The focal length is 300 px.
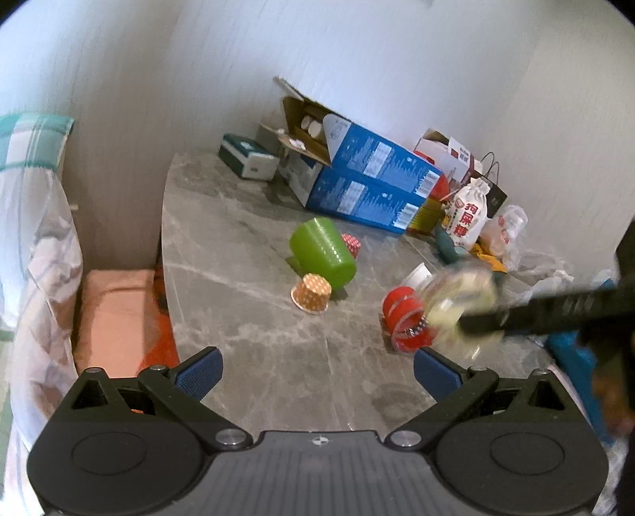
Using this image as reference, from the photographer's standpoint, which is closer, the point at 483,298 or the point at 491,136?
the point at 483,298

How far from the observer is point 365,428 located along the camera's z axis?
0.827 ft

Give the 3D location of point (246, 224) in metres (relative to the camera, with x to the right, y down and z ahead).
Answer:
(-0.113, -0.089, 0.455)

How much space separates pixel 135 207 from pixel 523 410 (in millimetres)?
843

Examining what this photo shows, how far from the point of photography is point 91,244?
65.7 cm

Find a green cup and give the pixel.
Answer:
(322, 251)

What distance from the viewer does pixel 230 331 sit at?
27.9 cm

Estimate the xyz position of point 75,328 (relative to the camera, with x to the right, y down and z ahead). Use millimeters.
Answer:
(-560, 110, 510)

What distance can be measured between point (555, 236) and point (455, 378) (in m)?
1.116

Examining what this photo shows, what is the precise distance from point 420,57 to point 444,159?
13.86 inches

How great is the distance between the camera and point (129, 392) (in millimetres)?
77

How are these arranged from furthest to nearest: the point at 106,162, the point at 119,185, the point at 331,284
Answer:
the point at 119,185, the point at 106,162, the point at 331,284

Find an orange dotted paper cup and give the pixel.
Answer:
[312, 294]

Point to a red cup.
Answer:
(405, 318)

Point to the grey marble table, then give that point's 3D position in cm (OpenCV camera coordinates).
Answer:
(246, 318), at (-7.4, 3.9, 30.3)

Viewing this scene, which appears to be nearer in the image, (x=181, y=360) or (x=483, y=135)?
(x=181, y=360)

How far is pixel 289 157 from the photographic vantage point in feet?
2.182

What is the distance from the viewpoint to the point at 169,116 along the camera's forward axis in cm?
55.8

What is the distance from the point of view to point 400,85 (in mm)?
737

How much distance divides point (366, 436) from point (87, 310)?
735mm

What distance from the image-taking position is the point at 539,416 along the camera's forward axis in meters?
0.055
